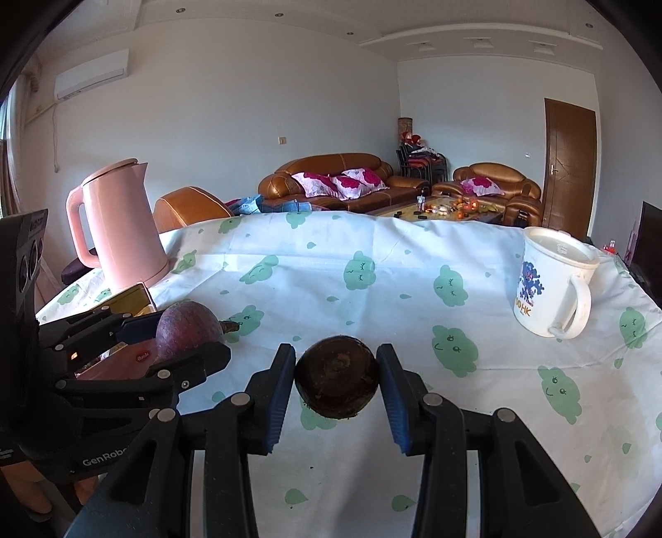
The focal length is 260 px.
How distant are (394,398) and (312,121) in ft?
11.172

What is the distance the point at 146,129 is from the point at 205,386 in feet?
8.543

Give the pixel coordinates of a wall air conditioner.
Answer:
(91, 79)

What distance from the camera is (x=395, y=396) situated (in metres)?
0.083

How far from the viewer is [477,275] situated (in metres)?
0.295

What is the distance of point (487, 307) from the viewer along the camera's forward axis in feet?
0.853

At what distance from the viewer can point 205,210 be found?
121.5cm

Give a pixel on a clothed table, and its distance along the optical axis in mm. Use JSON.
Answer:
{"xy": [372, 269], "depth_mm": 344}

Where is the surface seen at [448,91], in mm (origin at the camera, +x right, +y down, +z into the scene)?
(1864, -3155, 2917)

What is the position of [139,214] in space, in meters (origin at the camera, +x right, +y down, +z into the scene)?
(-0.335, -0.121, 0.331)

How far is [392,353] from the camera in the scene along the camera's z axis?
4.33 inches

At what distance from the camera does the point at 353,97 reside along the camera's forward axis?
2981 mm

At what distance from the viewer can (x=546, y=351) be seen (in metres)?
0.184

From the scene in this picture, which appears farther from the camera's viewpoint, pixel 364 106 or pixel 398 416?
pixel 364 106

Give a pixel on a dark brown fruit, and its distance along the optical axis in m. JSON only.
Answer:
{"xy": [337, 383], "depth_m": 0.106}

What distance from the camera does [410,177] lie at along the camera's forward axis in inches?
142.81

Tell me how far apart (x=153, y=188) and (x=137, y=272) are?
7.232ft

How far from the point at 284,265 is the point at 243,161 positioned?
2.551 metres

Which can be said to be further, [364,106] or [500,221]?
[364,106]

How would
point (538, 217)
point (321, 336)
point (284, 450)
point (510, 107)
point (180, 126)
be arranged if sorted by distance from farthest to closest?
point (510, 107)
point (538, 217)
point (180, 126)
point (321, 336)
point (284, 450)
